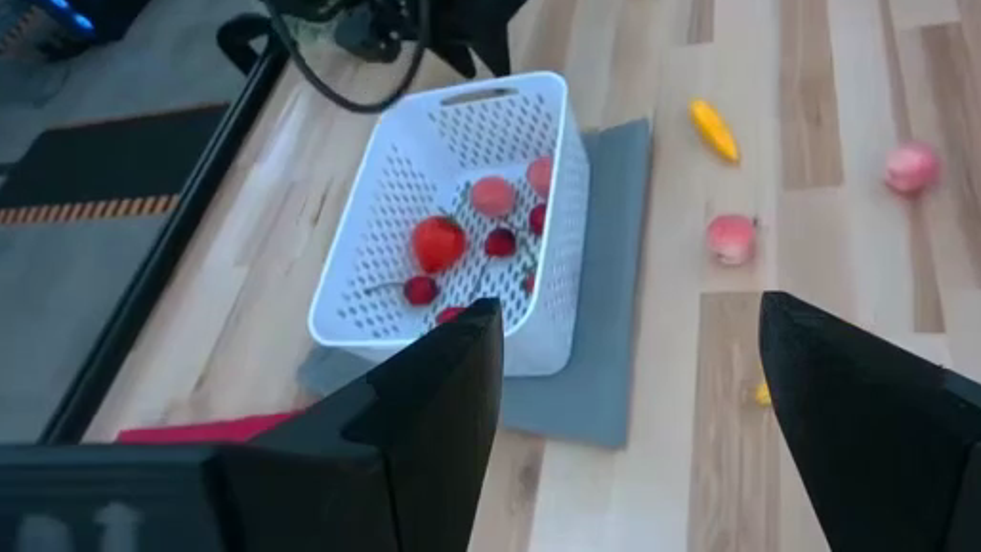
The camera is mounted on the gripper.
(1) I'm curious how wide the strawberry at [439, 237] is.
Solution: Roughly 3.9 cm
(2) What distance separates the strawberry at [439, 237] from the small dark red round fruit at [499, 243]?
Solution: Roughly 4.3 cm
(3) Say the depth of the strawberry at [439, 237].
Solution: Roughly 44.3 cm
